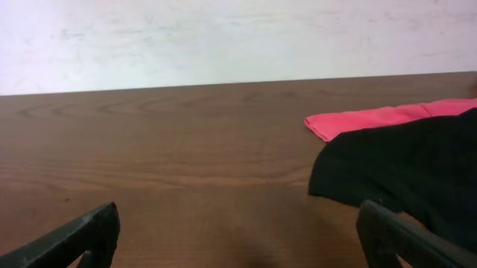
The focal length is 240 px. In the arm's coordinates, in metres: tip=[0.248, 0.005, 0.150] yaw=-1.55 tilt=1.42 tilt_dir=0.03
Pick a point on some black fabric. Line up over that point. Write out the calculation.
Black fabric: pixel (403, 166)
Where the gripper would land: below the picture
Offset right in the picture ~ 0.206 m
Offset up in the picture ~ 0.181 m
Picture right, in the arm's axes = (cos(yaw), sin(yaw)) = (cos(-1.55), sin(-1.55)) = (0.021, -1.000)
Picture up, in the arm's axes = (-sin(yaw), cos(yaw)) = (1.000, 0.021)
Move = offset right * picture right + offset up * picture up = 0.206 * (0.021, -1.000) + 0.181 * (1.000, 0.021) = (0.185, -0.202) m
Goal = tip + move = (0.248, 0.005) + (0.185, -0.202) = (0.433, -0.197) m
Length of the move = sqrt(0.185**2 + (-0.202)**2) = 0.274 m
Already lined up (within 0.02 m)? 0.274 >= 0.02, so no
